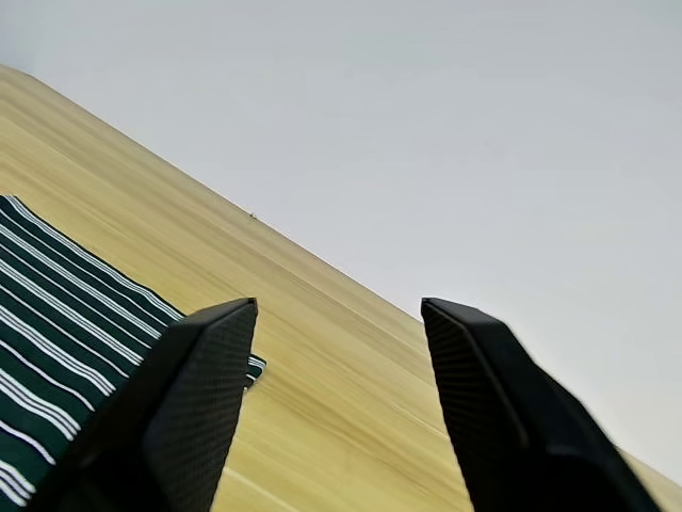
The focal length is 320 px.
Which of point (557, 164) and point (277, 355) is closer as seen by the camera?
point (277, 355)

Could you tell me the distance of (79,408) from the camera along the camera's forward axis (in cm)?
19.5

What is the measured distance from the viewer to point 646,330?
2.154 feet

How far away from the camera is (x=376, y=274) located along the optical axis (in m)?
0.743

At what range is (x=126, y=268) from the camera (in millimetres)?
339

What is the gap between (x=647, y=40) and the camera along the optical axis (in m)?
0.549

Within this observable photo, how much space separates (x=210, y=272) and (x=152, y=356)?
389 mm

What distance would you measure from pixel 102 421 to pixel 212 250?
1.540 feet

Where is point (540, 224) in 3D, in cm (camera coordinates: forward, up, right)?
(65.4, 10.3, 40.3)

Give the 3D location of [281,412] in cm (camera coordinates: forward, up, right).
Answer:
(28.4, -12.0, -5.2)

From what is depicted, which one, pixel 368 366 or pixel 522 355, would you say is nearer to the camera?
pixel 522 355

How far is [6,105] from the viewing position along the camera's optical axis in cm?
52.7

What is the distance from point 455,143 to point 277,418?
603 mm

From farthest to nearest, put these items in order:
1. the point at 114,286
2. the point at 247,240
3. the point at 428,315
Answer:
the point at 247,240
the point at 114,286
the point at 428,315

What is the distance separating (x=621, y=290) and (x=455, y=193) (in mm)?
387

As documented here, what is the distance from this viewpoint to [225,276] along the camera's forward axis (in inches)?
17.35

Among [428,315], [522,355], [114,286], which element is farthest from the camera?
[114,286]

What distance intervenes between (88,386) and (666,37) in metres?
0.942

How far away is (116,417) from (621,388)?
0.928 meters

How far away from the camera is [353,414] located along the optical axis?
33.7cm

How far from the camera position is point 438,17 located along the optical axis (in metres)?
0.591

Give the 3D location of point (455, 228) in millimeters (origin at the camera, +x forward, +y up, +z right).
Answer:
(686, 99, 242)
